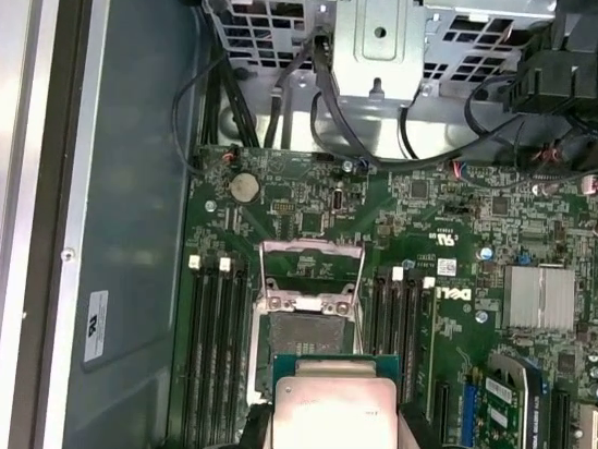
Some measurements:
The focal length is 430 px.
Compare the depth of the point at (x=159, y=168) and the point at (x=470, y=102); which is closer to the camera?
A. the point at (x=159, y=168)
B. the point at (x=470, y=102)

A

Checking: how far is the point at (x=181, y=432) from my camera right now?
A. 121.6cm
B. 75.3cm
C. 28.9cm
D. 46.6cm

C

What is the depth value of the mobo at (x=485, y=226)?
A. 53.8cm
B. 16.8cm
C. 30.1cm
D. 96.3cm

C

depth from camera for the socket at (x=304, y=304)
A. 219.3cm
B. 57.3cm
C. 112.1cm
D. 29.3cm

D

How far is the point at (x=221, y=305) from where the picture was taken?
A. 73.6cm
B. 46.7cm
C. 29.6cm
D. 18.8cm

C

Of the point at (x=412, y=368) and the point at (x=284, y=435), which sits deeper in the scene?
A. the point at (x=412, y=368)
B. the point at (x=284, y=435)

A

